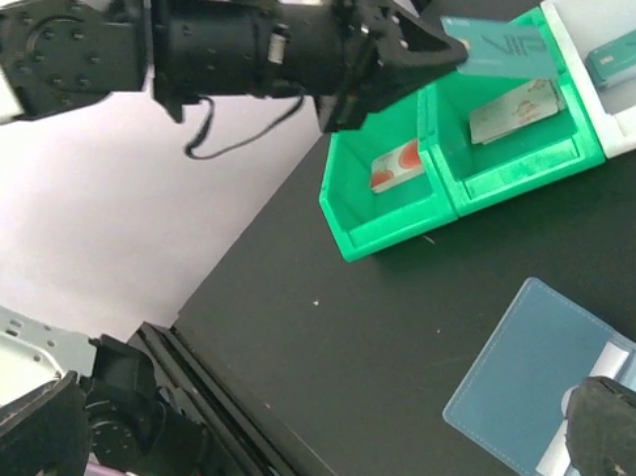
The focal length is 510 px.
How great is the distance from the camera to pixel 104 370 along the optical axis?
41.2 cm

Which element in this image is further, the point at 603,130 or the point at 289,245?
the point at 289,245

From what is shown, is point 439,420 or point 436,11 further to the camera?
point 436,11

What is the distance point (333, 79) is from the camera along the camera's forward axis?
0.317 metres

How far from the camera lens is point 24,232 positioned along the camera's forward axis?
0.661 m

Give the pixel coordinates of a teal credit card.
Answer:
[504,51]

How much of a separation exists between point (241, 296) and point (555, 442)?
419 mm

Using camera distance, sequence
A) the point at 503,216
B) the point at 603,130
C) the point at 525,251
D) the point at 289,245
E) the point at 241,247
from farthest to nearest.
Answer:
1. the point at 241,247
2. the point at 289,245
3. the point at 503,216
4. the point at 525,251
5. the point at 603,130

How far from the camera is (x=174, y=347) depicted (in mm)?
676

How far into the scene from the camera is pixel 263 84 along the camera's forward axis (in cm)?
30.8

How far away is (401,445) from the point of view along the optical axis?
37.2cm

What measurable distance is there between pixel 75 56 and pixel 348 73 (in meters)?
0.154

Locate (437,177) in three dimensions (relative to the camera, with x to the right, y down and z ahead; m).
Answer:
(0.103, -0.052, 0.441)

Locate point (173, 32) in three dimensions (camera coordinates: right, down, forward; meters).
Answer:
(-0.079, -0.113, 0.275)

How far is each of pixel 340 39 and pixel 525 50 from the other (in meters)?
0.157

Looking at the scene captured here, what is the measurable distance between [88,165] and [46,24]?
1.516 ft

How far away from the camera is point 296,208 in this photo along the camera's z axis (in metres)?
0.693

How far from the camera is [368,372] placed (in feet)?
1.423
